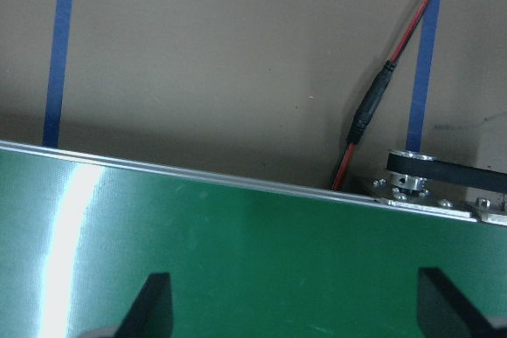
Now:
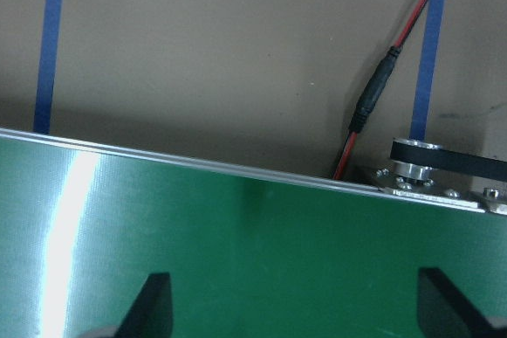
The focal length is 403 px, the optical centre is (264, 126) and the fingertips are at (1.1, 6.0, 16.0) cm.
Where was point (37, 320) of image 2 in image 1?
[38, 323]
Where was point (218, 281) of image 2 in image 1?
[218, 285]
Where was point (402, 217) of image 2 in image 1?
[398, 225]
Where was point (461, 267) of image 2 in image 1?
[458, 272]
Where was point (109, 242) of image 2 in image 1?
[110, 249]
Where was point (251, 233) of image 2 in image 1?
[252, 240]
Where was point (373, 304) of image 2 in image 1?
[372, 308]
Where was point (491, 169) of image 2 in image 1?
[484, 179]
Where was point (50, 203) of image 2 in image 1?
[50, 213]
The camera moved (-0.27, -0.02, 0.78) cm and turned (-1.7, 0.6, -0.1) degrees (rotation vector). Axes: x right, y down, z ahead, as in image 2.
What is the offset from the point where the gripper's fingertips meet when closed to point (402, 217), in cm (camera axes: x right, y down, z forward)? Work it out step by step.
Same point in image 1: (398, 225)
Lens distortion: small
Without the rotation = (398, 225) rotated by (1.7, -0.6, 0.1) degrees = (392, 212)
Disparity in x = 392 - 402 = -10 px
Pixels from centre = 392 - 264 = 128 px
Depth = (focal length * move right - pixels from centre * move ahead) / disparity = (403 * (-0.27) - 128 * 0.78) / (-10) = (-108.81 - 99.84) / (-10) = -208.65 / (-10) = 20.9 cm
Right of the camera = (x - centre x) * depth / focal length = (402 - 264) * 20.9 / 403 = 7.2 cm
Down from the camera = (y - centre y) * depth / focal length = (217 - 126) * 20.9 / 403 = 4.7 cm
From the fingertips = (right, down, depth) - fingertips = (7.2, 4.7, 20.9) - (1.1, 6.0, 16.0) = (6.1, -1.3, 4.9) cm
Between the fingers? no
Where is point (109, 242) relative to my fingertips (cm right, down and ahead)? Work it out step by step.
Same point in image 1: (110, 249)
Lens distortion: small
Without the rotation = (110, 249) rotated by (1.7, -0.6, 0.1) degrees = (106, 236)
Disparity in y = 236 - 242 = -6 px, too small to triangulate
Estimated depth ≈ 20.0 cm
Right of the camera = (x - centre x) * depth / focal length = (109 - 264) * 20.0 / 403 = -7.7 cm
Down from the camera = (y - centre y) * depth / focal length = (242 - 126) * 20.0 / 403 = 5.8 cm
From the fingertips = (right, down, depth) - fingertips = (-7.7, 5.8, 20.0) - (1.1, 6.0, 16.0) = (-8.8, -0.2, 4.0) cm
Between the fingers? no
